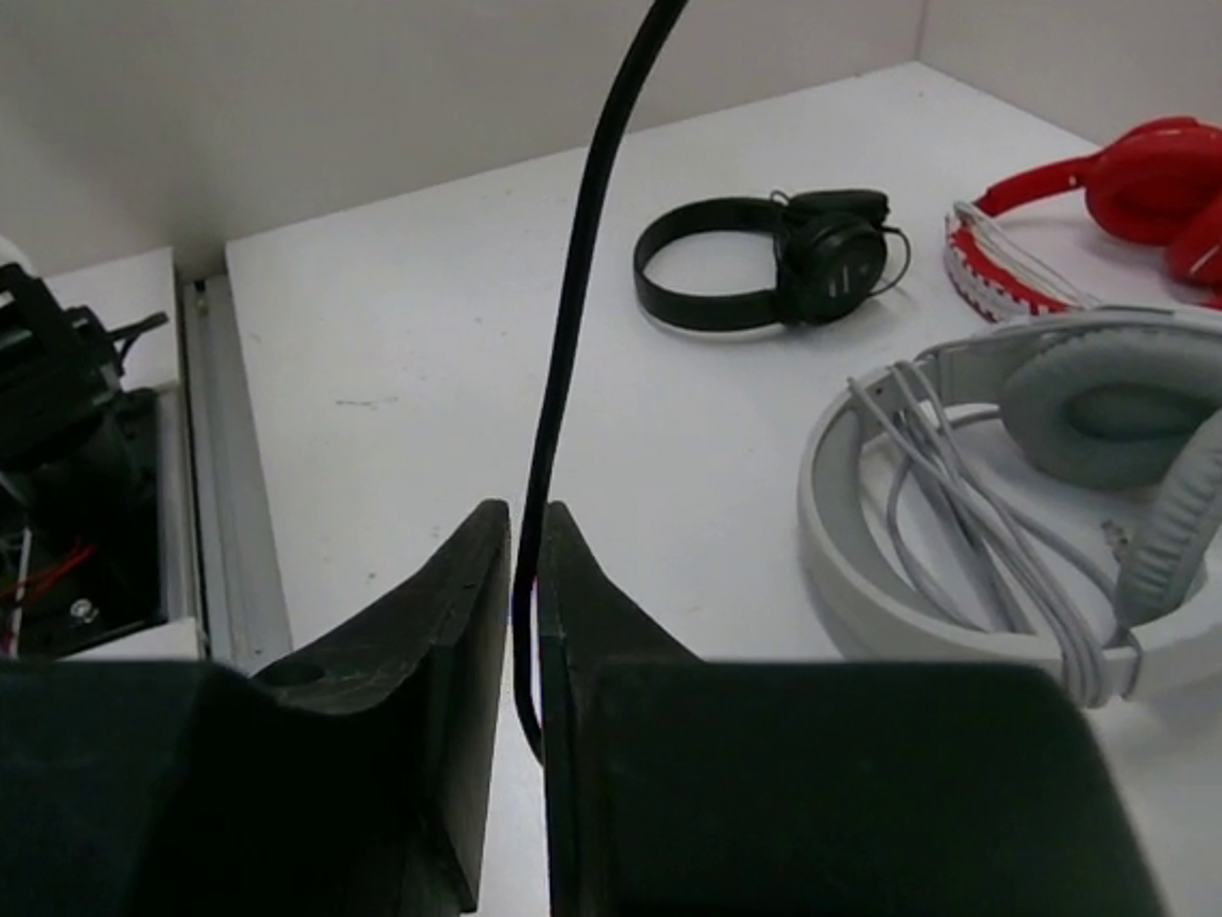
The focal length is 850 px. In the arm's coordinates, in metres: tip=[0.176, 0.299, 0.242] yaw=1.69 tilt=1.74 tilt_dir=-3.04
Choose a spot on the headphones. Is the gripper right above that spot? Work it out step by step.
Headphones: pixel (1104, 396)
Going straight down, the gripper lands: below the image
Error right in the image ≈ 0.246 m
Error up in the image ≈ 0.202 m
Image right, in the arm's axes = (cos(yaw), sin(yaw)) = (cos(1.69), sin(1.69)) = (-0.119, 0.993)
Image up, in the arm's axes = (-sin(yaw), cos(yaw)) = (-0.993, -0.119)
Move = error right · image right + error up · image up = 0.246 · (-0.119, 0.993) + 0.202 · (-0.993, -0.119) = (-0.230, 0.220) m
New position = tip + move = (0.176, 0.299) + (-0.230, 0.220) = (-0.054, 0.519) m
Length of the move = √((-0.230)² + 0.220²) = 0.318 m
Lined up (within 0.02 m)? 0.318 ≥ 0.02, so no
